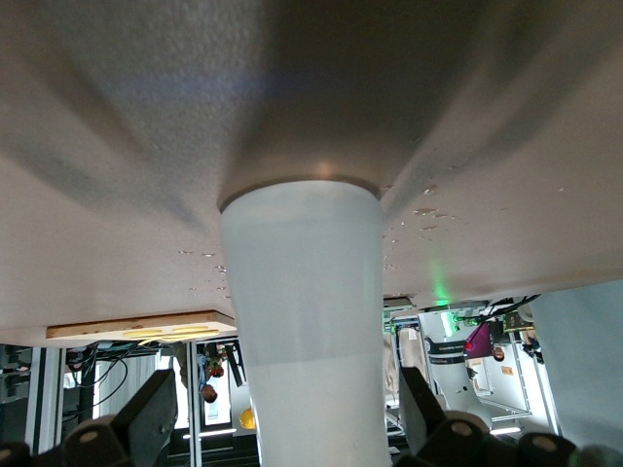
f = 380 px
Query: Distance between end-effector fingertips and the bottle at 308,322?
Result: Around 4.5 cm
